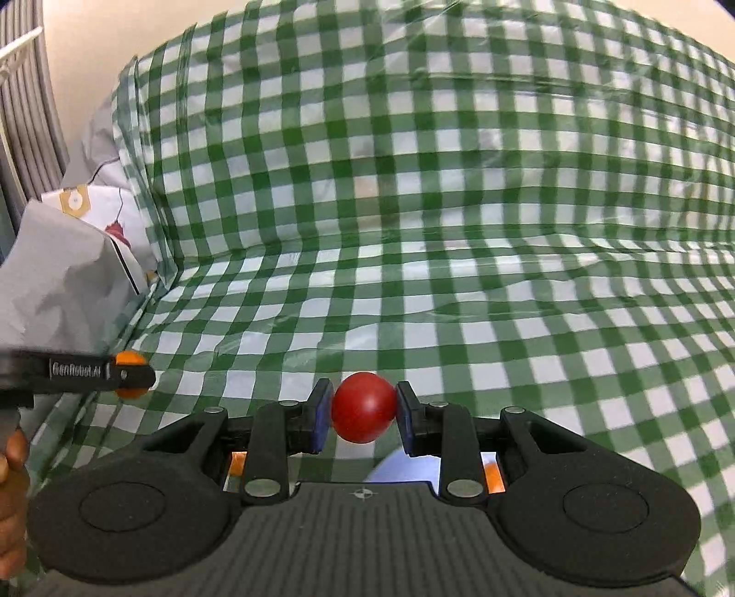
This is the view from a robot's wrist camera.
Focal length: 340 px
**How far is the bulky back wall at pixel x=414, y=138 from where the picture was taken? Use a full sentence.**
The depth of the bulky back wall at pixel x=414, y=138 is 17.2 inches.

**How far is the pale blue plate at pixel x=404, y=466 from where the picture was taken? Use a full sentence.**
The depth of the pale blue plate at pixel x=404, y=466 is 9.1 inches.

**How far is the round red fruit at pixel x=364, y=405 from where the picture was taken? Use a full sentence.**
The depth of the round red fruit at pixel x=364, y=405 is 5.2 inches.

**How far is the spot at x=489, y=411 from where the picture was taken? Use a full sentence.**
The depth of the spot at x=489, y=411 is 10.8 inches.

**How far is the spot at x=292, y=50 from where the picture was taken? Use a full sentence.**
The depth of the spot at x=292, y=50 is 15.2 inches.

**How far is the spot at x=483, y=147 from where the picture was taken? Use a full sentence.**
The depth of the spot at x=483, y=147 is 17.0 inches.

